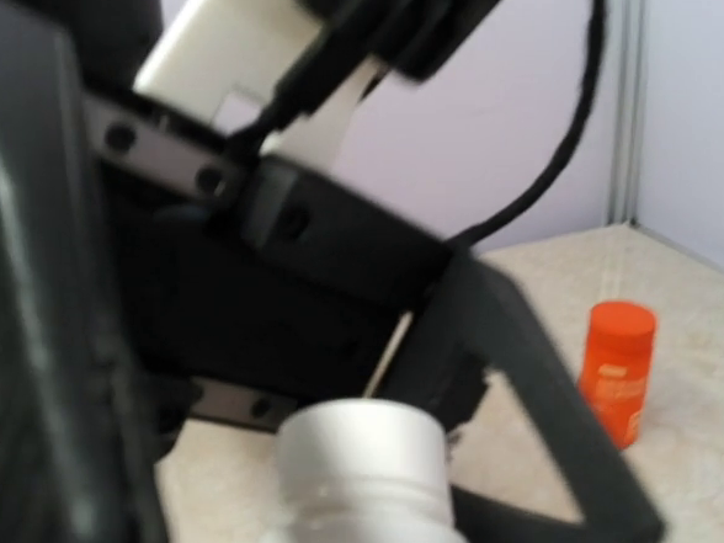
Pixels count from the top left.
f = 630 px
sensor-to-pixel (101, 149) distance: 105 mm
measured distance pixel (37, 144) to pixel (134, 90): 62 mm
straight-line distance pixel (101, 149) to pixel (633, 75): 906 mm
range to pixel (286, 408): 155 mm
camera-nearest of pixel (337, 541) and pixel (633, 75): Pixel (337, 541)
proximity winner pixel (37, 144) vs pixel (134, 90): Pixel (37, 144)
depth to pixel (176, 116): 118 mm
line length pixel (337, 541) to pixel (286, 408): 78 mm
